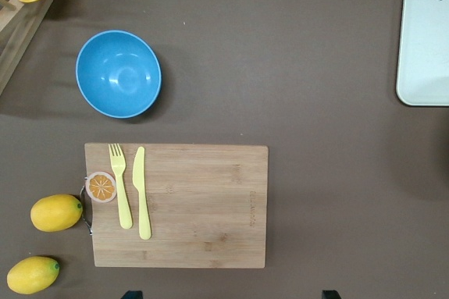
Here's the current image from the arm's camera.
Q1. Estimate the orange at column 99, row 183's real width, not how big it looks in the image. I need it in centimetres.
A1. The estimated width of the orange at column 99, row 183 is 5.5 cm.

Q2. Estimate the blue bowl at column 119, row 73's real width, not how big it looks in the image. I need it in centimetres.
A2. The estimated width of the blue bowl at column 119, row 73 is 13.3 cm.

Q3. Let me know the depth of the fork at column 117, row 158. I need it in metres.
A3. The distance from the camera to the fork at column 117, row 158 is 0.541 m.

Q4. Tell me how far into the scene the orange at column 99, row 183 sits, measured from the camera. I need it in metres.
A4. From the viewpoint of this photo, the orange at column 99, row 183 is 0.549 m away.

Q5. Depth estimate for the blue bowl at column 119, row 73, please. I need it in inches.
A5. Along the camera's viewing axis, the blue bowl at column 119, row 73 is 20.6 in out.

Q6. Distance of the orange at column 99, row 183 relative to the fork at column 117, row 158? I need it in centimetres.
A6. The orange at column 99, row 183 lies at a distance from the fork at column 117, row 158 of about 6.0 cm.

